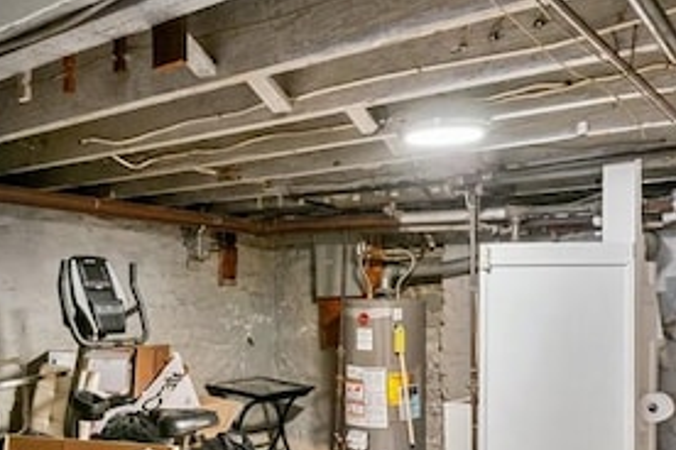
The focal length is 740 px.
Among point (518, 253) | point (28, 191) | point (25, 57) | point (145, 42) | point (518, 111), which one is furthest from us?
point (28, 191)

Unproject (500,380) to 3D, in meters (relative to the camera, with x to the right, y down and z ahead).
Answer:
(0.73, 0.72, 3.41)

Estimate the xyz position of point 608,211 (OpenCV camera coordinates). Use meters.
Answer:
(1.22, -0.04, 3.53)

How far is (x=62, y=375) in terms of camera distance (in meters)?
4.15

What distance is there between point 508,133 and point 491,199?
1.55 meters

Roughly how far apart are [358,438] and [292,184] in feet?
6.11

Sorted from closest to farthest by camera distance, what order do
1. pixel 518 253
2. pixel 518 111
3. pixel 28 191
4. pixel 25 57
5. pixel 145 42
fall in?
pixel 25 57
pixel 145 42
pixel 518 111
pixel 518 253
pixel 28 191

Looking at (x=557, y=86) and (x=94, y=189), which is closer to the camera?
(x=557, y=86)

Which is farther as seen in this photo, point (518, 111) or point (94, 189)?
point (94, 189)

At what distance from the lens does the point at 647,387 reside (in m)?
3.54

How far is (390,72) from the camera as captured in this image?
237 centimetres

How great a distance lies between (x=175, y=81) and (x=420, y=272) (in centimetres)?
355

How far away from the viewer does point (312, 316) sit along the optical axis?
604 centimetres

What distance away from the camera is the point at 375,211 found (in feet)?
17.9

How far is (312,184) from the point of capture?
4486 millimetres

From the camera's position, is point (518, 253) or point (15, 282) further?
point (15, 282)

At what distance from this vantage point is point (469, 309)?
5130 millimetres

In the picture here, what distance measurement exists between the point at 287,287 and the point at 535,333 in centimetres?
306

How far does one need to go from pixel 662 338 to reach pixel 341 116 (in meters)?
2.58

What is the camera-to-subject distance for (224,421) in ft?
15.3

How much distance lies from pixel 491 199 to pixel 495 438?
1792mm

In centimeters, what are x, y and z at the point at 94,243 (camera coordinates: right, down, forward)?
(-158, 13, 468)

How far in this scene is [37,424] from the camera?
404cm
